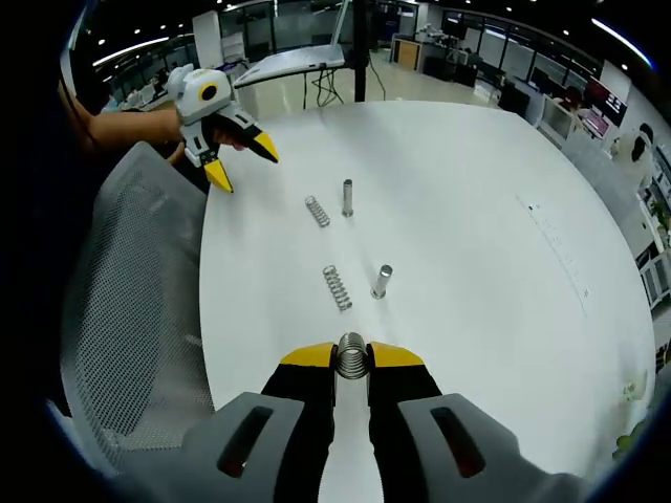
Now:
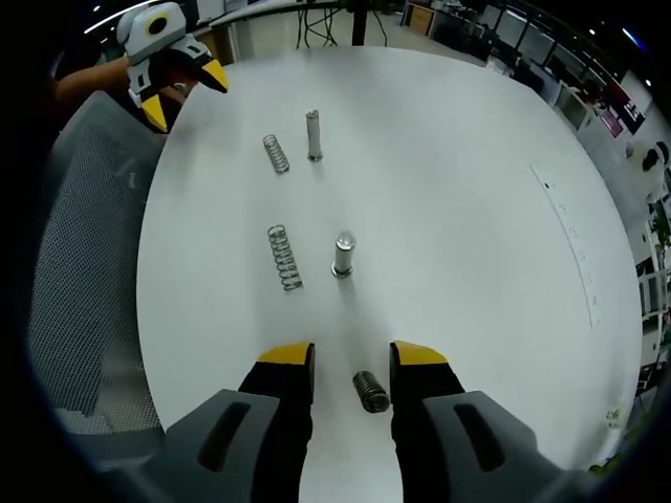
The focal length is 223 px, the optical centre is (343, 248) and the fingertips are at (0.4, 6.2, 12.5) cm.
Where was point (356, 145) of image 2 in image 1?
[377, 199]
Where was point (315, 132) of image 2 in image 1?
[348, 195]
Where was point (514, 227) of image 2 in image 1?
[503, 248]
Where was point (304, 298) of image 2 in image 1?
[354, 315]
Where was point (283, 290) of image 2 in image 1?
[338, 310]
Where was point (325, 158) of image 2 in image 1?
[355, 213]
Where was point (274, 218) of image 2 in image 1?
[323, 261]
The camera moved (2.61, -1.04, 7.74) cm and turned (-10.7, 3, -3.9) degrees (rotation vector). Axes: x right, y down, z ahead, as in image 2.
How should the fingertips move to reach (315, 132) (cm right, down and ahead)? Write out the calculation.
Same point in image 1: (348, 195)
Lens distortion: too large to triangulate
Depth by eye ≈ 18.3 cm
Right of the camera ≈ -2.6 cm
Down from the camera ≈ -10.6 cm
From the fingertips = (right, down, depth) − fingertips = (-2.6, -10.6, 18.3) − (0.4, 6.2, 12.5) = (-3.0, -16.8, 5.8) cm
Between the fingers? no
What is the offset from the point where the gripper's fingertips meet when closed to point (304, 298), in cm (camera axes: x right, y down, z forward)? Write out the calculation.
Same point in image 1: (354, 315)
Lens distortion: small
With the camera's turn undone = (354, 315) rotated by (10.7, -3, 3.9) degrees = (339, 272)
Disparity in x = 339 − 304 = 35 px
Pixels from centre = 339 − 343 = -4 px
Depth = (focal length × move right − pixels from centre × move ahead) / disparity = (223 × 2.61 − (-4) × 7.74) / 35 = (582.03 − (-30.96)) / 35 = 612.99 / 35 = 17.5 cm
Right of the camera ≈ -3.2 cm
Down from the camera ≈ 4.1 cm
From the fingertips = (right, down, depth) − fingertips = (-3.2, 4.1, 17.5) − (0.4, 6.2, 12.5) = (-3.6, -2.1, 5.0) cm
Between the fingers? no
